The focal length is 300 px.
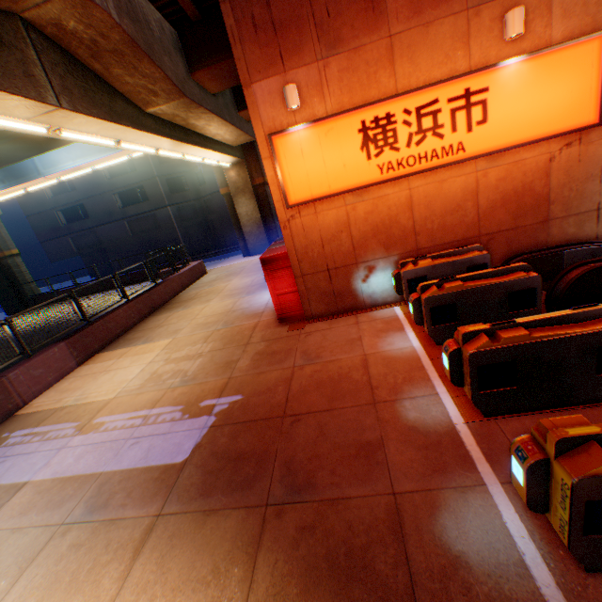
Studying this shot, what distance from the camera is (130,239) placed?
34000mm

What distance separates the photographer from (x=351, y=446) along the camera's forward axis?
13.6 ft

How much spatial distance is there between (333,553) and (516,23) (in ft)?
29.0

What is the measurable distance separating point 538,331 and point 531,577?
2.45 meters

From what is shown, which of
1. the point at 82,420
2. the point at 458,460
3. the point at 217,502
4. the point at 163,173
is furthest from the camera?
the point at 163,173

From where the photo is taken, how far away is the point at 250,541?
332 centimetres

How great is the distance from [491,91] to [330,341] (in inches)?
245

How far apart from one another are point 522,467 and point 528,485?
0.18m

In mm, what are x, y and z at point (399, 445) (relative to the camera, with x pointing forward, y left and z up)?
(3980, -1300, -1909)

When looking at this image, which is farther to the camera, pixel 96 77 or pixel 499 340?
pixel 96 77

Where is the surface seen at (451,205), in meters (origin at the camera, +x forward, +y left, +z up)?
(7.17, -3.57, 2.27)

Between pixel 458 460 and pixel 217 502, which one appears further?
pixel 217 502

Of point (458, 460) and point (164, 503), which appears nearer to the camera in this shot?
point (458, 460)

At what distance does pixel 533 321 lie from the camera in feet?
12.2

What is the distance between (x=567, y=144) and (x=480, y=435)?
677cm

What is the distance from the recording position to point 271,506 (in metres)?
3.64

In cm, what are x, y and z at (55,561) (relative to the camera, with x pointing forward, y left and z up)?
(369, 300, -319)

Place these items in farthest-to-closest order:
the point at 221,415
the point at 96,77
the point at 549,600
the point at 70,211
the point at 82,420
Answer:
1. the point at 70,211
2. the point at 96,77
3. the point at 82,420
4. the point at 221,415
5. the point at 549,600

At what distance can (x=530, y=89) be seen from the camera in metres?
6.09

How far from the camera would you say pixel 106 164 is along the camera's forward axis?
56.2 feet

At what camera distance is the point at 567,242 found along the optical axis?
7.23 meters

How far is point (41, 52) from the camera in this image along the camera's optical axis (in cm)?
604

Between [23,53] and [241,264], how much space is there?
14.5 m
